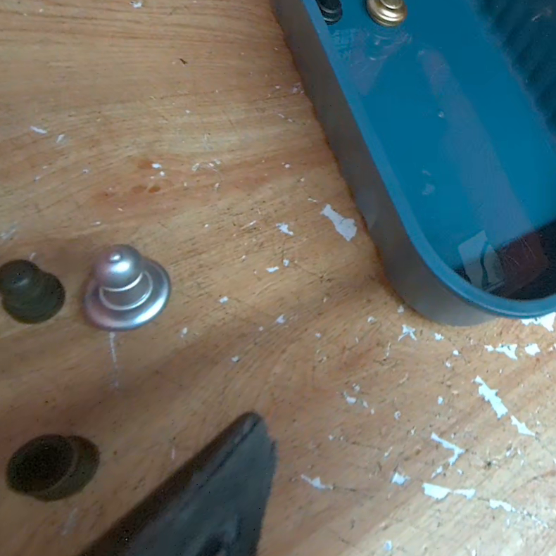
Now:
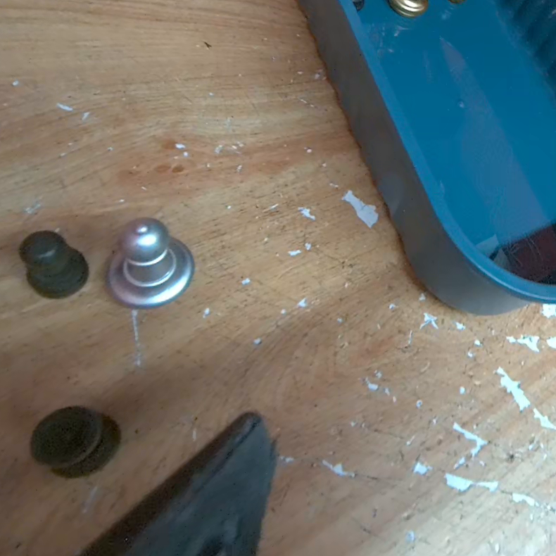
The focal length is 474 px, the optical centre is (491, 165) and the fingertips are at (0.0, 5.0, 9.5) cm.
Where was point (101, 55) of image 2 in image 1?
[75, 75]
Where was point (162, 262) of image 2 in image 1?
[137, 286]
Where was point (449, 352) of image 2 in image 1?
[427, 363]
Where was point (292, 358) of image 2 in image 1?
[270, 374]
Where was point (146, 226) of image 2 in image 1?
[119, 254]
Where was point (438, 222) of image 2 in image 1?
[409, 239]
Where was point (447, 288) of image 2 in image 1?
[424, 301]
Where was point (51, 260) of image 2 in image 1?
[25, 288]
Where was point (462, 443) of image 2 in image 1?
[439, 452]
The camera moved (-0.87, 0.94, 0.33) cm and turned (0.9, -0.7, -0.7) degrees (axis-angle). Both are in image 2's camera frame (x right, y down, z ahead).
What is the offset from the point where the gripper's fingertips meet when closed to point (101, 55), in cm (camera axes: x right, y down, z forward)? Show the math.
In image 1: (75, 75)
Lens distortion: small
With the camera's turn undone = (75, 75) rotated by (-0.9, 0.7, 0.7) degrees = (87, 79)
Parallax in y = 79 - 55 = 24 px
Pixels from centre = 79 - 165 = -86 px
Depth = (focal length * move down - pixels from centre * move ahead) / parallax = (474 * 0.94 - (-86) * 0.33) / 24 = (445.56 - (-28.38)) / 24 = 473.94 / 24 = 19.7 cm
Right of the camera ~ -16.3 cm
Down from the camera ~ -4.3 cm
From the fingertips = (right, down, depth) - fingertips = (-16.3, -4.3, 19.7) - (0.0, 5.0, 9.5) = (-16.3, -9.3, 10.2) cm
If I closed now, would that point be between the fingertips? no
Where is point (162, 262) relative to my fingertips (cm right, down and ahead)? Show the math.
In image 1: (137, 286)
Lens distortion: small
With the camera's turn undone = (137, 286) rotated by (-0.9, 0.7, 0.7) degrees = (143, 289)
Parallax in y = 289 - 262 = 27 px
Pixels from centre = 289 - 165 = 124 px
Depth = (focal length * move down - pixels from centre * move ahead) / parallax = (474 * 0.94 - 124 * 0.33) / 27 = (445.56 - 40.92) / 27 = 404.64 / 27 = 15.0 cm
Right of the camera ~ -10.5 cm
Down from the camera ~ 2.9 cm
From the fingertips = (right, down, depth) - fingertips = (-10.5, 2.9, 15.0) - (0.0, 5.0, 9.5) = (-10.5, -2.1, 5.5) cm
If I closed now, would that point be between the fingertips? no
